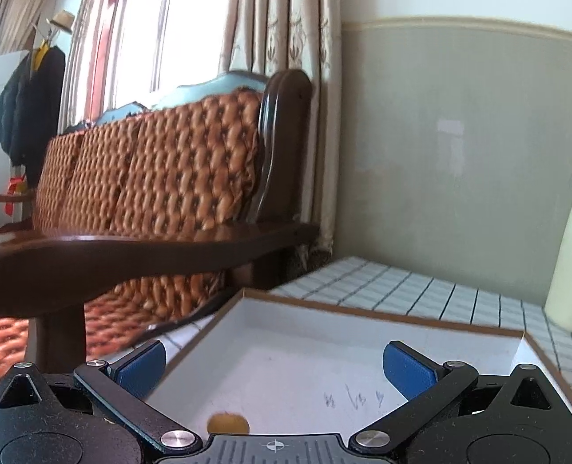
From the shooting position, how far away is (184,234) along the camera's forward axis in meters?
0.497

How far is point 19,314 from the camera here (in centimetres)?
24.1

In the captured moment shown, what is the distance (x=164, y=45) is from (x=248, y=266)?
119.8 cm

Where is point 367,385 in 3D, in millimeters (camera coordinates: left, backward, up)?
(-75, -274, -138)

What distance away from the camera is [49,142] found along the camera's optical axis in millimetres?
1440

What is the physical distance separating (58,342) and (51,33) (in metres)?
2.437

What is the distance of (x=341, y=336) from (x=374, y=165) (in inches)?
18.39

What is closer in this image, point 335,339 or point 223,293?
point 335,339

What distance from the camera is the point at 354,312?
33.8 centimetres

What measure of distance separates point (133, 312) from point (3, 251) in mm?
506

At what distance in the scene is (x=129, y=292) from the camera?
78.8 cm

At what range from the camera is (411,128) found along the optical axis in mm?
646

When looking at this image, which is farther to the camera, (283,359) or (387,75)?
(387,75)

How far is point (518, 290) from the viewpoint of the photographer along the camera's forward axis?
536 millimetres

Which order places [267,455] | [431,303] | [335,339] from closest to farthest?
[267,455], [335,339], [431,303]

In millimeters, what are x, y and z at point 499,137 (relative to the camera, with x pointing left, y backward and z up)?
(-421, -539, 196)

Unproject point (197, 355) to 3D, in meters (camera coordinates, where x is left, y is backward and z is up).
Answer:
(0.073, -0.255, -0.101)

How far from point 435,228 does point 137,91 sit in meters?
1.424

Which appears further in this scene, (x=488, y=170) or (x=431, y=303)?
(x=488, y=170)

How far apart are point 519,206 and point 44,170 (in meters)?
1.980

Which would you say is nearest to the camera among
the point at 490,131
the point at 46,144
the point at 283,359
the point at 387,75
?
the point at 283,359

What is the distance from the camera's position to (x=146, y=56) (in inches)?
52.40

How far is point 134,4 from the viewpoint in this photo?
1427mm
